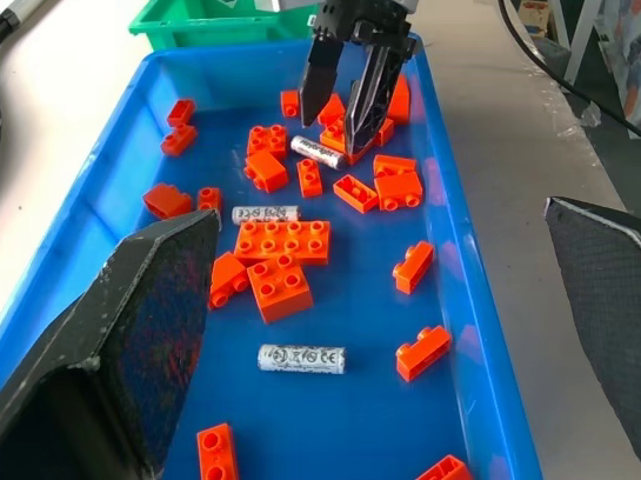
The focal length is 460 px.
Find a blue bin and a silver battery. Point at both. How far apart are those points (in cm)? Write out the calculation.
Blue bin: pixel (358, 424), depth ≈ 22.2 cm
Silver battery: pixel (274, 357), depth ≈ 23.6 cm
Gap across the image ≈ 5.1 cm
Depth gap = 23.6 − 22.2 = 1.4 cm
Total distance = √(gap across the image² + depth gap²) = √(5.1² + 1.4²) = 5.3 cm
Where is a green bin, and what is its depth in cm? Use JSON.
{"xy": [198, 10], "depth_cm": 46.4}
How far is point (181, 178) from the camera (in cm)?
34.7
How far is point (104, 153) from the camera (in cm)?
29.0
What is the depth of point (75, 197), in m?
0.261
